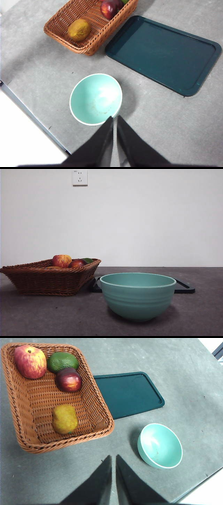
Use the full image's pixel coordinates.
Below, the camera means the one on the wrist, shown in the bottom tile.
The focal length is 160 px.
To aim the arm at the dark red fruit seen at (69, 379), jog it 11.0 centimeters left and 3.3 centimeters up.
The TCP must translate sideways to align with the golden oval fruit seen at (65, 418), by 10.4 centimeters left.
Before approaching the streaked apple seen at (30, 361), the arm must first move 19.3 centimeters left and 7.3 centimeters up.
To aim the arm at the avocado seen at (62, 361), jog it 13.6 centimeters left and 7.3 centimeters up.
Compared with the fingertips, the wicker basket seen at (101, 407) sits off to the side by 3.3 centimeters left.
